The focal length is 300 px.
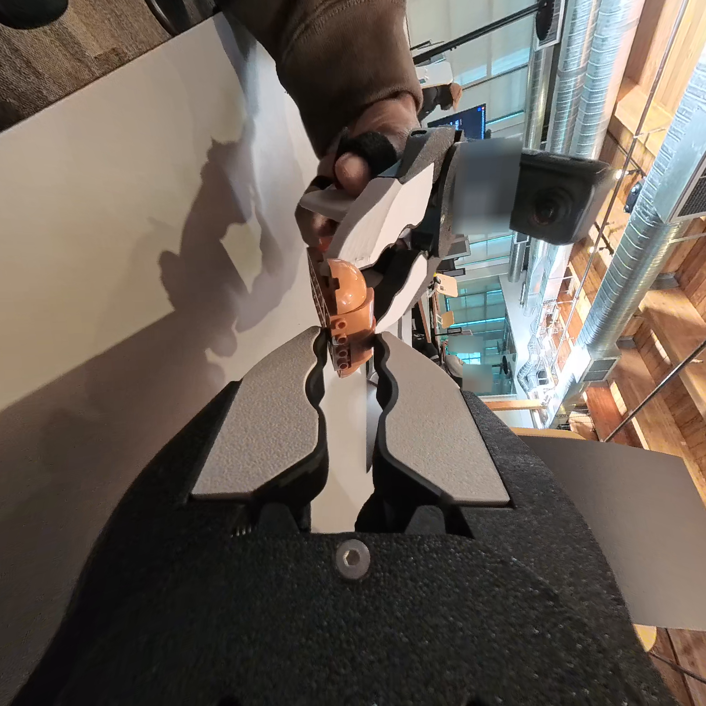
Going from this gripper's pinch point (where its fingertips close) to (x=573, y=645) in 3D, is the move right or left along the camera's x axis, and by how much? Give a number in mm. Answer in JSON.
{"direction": "right", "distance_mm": 31}

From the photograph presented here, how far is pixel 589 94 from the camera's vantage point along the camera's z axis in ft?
11.729

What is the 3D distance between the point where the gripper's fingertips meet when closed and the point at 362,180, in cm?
8.7

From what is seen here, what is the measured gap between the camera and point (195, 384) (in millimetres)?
157

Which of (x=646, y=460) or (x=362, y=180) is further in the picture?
(x=646, y=460)

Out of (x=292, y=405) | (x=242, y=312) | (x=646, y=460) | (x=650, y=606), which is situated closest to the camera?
(x=292, y=405)

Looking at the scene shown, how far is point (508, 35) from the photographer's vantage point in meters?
4.898

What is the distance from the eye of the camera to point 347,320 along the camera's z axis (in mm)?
123

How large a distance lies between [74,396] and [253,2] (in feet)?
0.887

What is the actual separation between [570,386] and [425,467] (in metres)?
5.738

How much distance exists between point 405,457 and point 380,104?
253mm

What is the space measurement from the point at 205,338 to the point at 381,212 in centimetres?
11.5

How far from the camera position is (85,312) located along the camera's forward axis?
0.371 ft

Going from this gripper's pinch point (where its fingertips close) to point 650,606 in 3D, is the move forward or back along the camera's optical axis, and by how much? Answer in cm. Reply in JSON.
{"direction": "forward", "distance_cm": 33.0}

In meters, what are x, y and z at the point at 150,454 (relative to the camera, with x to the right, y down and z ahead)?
(-0.089, 0.045, 0.130)

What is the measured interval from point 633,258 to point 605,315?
826 mm

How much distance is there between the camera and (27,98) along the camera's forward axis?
76.6 cm

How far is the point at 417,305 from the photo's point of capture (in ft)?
9.317

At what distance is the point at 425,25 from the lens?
4933mm

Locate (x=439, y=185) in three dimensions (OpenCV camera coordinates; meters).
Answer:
(0.052, -0.101, 0.179)

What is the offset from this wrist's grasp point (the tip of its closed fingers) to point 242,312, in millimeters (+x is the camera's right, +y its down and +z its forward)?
(-74, -18, 54)

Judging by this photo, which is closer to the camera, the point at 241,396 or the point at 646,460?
the point at 241,396

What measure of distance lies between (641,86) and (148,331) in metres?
5.935

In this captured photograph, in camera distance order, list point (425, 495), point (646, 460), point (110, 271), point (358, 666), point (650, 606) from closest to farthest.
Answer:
point (358, 666) < point (425, 495) < point (110, 271) < point (650, 606) < point (646, 460)

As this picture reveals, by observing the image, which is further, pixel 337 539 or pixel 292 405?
pixel 292 405

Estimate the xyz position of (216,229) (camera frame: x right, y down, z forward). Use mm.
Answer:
(-85, -77, 184)

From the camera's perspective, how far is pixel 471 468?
7.0 centimetres
